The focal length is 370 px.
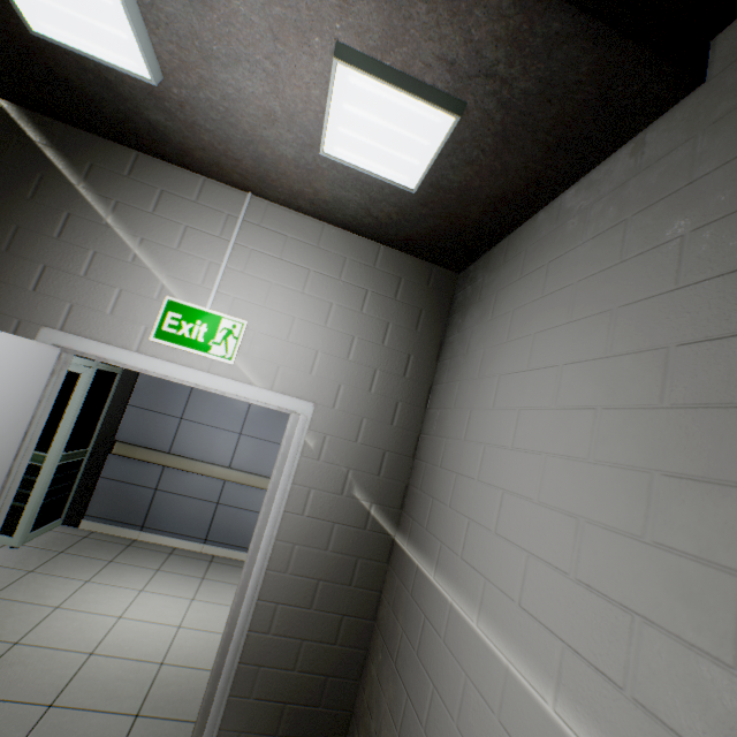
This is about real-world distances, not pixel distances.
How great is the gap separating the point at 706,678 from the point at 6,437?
2700 mm

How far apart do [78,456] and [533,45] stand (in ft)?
18.8

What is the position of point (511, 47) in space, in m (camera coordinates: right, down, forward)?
(0.45, -1.01, 1.16)

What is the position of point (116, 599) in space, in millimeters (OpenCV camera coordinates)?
(-2355, 2161, 3449)

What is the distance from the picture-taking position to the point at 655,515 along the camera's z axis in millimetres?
879

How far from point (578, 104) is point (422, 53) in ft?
1.86

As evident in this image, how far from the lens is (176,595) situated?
377 centimetres

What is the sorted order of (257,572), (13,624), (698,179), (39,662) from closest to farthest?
(698,179), (257,572), (39,662), (13,624)

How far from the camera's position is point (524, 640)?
1.14 meters

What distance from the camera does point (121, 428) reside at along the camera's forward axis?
194 inches

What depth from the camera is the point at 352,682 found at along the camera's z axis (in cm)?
219

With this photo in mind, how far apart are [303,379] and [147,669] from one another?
2514mm

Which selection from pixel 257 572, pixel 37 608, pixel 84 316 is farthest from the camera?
pixel 37 608

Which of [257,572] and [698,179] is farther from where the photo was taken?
[257,572]

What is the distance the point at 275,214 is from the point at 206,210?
42 cm

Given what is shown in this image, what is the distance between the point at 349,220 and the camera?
237 centimetres

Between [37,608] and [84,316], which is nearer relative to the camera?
[84,316]

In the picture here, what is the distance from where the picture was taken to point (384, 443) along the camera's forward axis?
2.39 m

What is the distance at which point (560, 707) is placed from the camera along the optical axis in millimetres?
963

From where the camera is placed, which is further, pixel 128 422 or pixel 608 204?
pixel 128 422

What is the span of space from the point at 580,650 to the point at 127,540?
5395 mm

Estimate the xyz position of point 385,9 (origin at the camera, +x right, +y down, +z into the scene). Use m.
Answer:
(0.05, -1.12, 1.15)

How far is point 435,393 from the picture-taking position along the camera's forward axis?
2.41 metres
